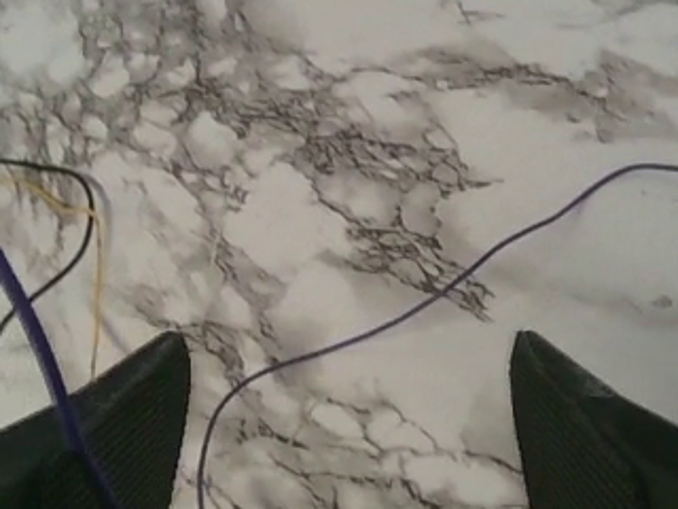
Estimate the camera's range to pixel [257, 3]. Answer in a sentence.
It's about 428 mm away.
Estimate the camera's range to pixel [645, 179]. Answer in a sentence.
It's about 285 mm away.
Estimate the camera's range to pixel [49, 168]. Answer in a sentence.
It's about 413 mm away.
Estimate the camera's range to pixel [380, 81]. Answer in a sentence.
It's about 361 mm away.
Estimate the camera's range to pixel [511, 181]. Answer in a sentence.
It's about 305 mm away.
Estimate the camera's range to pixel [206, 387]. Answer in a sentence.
It's about 305 mm away.
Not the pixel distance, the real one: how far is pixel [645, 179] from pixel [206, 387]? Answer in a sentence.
The distance is about 172 mm.
